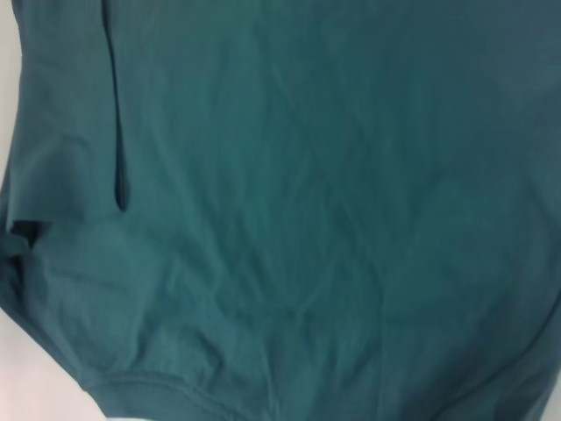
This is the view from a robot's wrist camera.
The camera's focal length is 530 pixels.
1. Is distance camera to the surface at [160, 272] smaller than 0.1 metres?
no
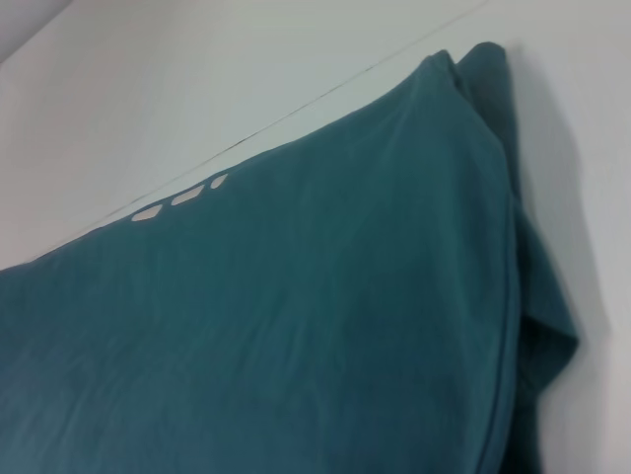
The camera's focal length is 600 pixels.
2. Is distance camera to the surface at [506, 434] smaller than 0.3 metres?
yes
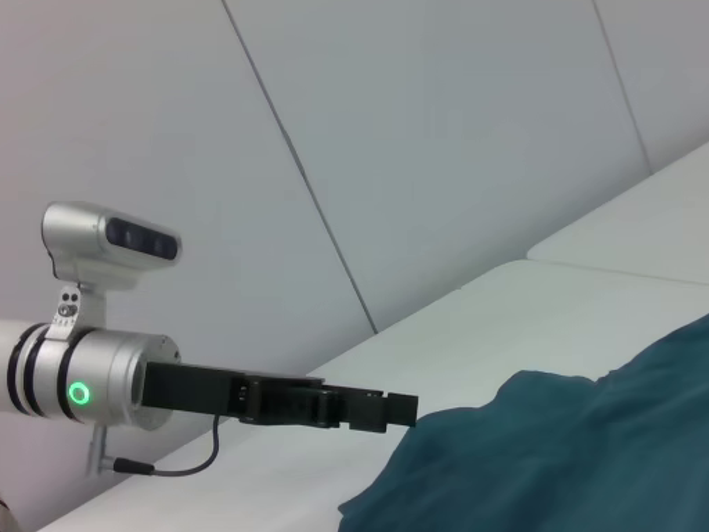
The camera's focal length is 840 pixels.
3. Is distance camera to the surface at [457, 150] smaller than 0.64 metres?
no
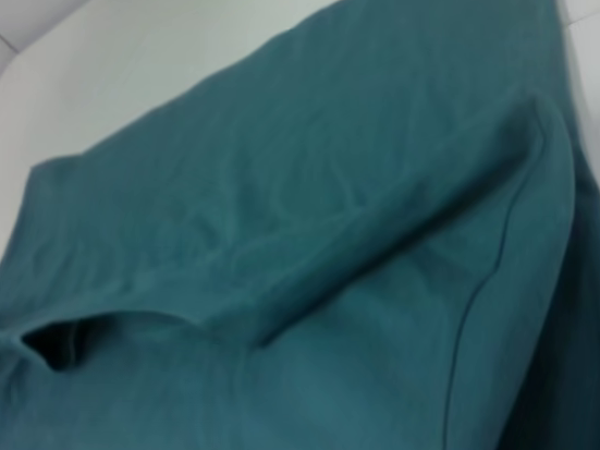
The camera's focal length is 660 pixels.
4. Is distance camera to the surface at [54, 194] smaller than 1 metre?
yes
